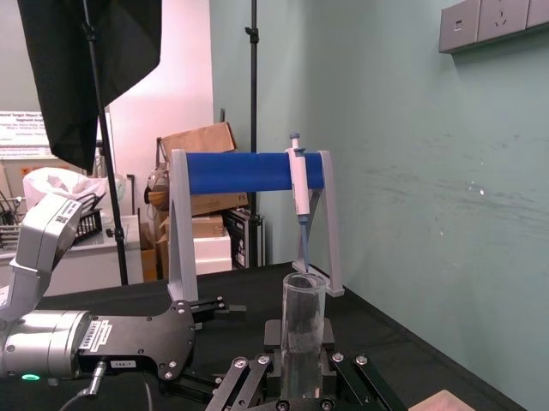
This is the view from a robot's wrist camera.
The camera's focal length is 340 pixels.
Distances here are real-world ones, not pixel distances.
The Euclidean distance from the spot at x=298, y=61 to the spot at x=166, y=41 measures 1.50 m.
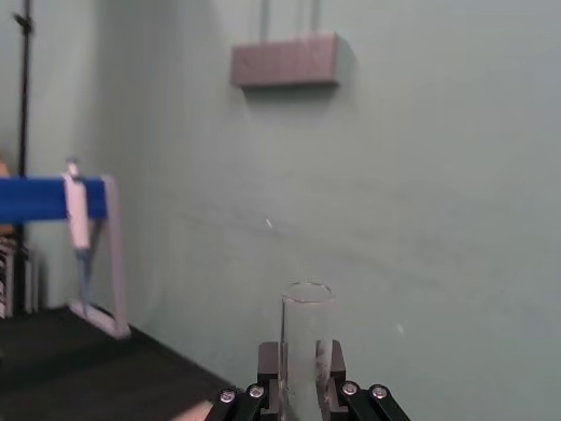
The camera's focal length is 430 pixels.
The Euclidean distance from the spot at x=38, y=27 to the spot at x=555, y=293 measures 1.83 m.
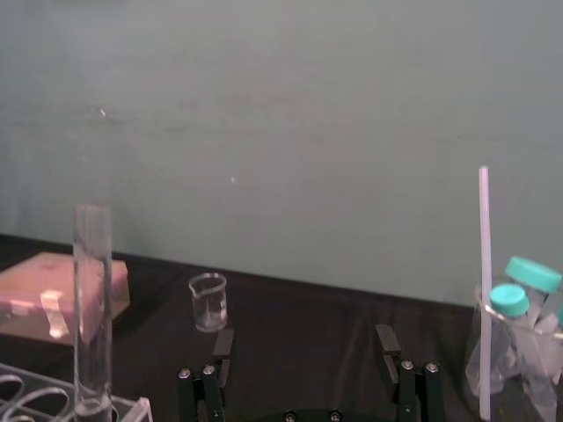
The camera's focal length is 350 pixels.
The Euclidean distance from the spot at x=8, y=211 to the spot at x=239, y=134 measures 0.79 m.
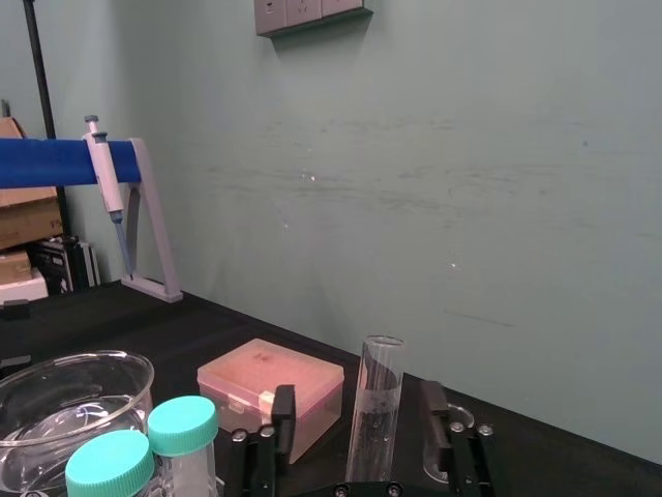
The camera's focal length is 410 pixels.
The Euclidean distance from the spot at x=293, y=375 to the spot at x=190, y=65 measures 0.94 m.
